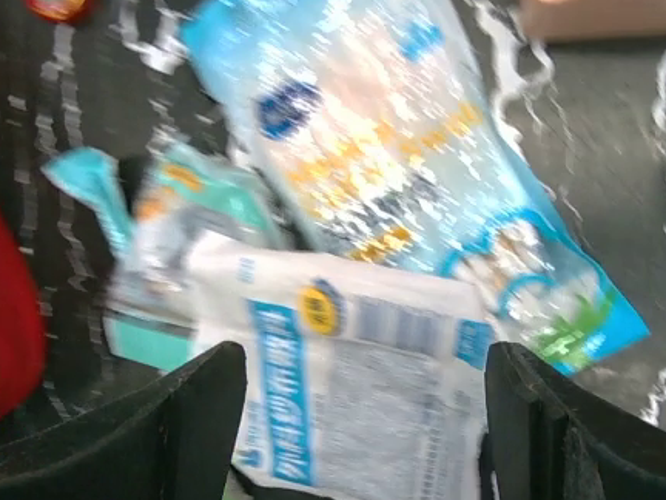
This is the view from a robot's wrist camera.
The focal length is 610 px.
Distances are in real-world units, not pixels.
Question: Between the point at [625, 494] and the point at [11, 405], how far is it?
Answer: About 25.7 cm

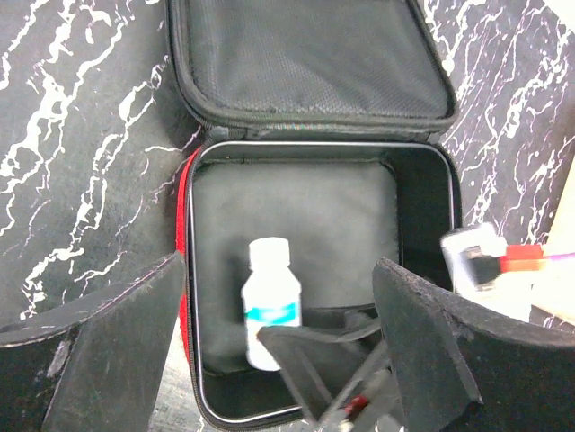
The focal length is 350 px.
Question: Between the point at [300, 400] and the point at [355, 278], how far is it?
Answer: About 17.5 cm

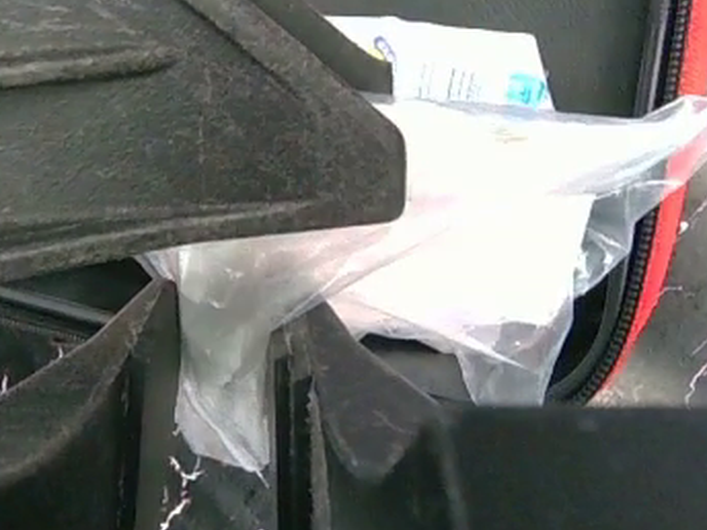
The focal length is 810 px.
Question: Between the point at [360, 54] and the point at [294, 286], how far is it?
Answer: About 3.8 cm

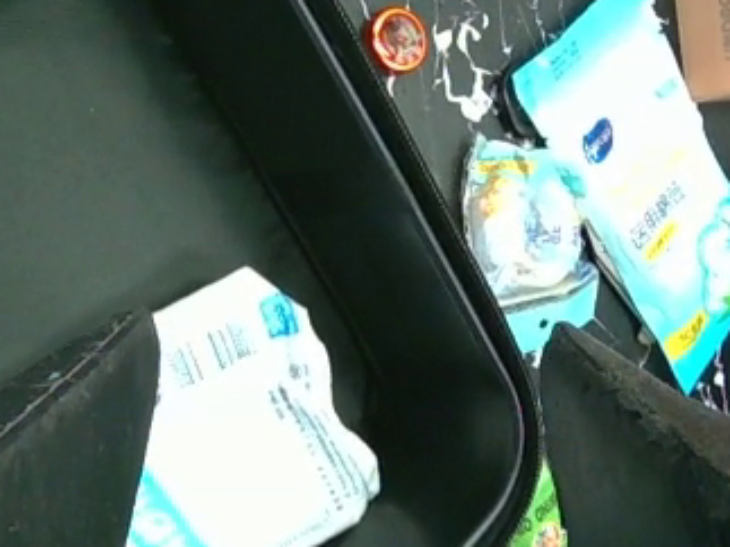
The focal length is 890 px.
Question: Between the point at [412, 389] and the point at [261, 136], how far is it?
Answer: About 10.2 cm

